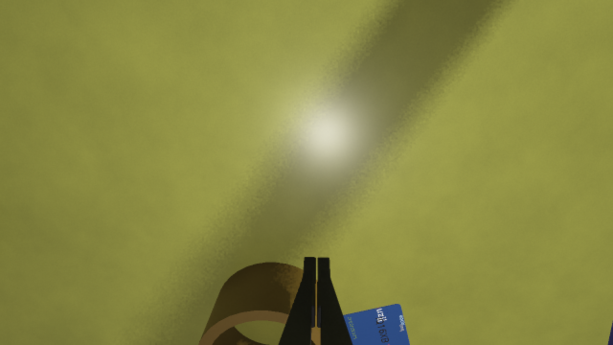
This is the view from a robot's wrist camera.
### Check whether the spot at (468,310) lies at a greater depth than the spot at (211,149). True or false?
true

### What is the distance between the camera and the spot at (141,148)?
19.9 centimetres

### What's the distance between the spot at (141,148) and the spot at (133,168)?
1.6 centimetres

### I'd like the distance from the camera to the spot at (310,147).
19.8 centimetres

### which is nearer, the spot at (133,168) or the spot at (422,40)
the spot at (422,40)

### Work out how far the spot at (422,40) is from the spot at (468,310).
20.9 centimetres

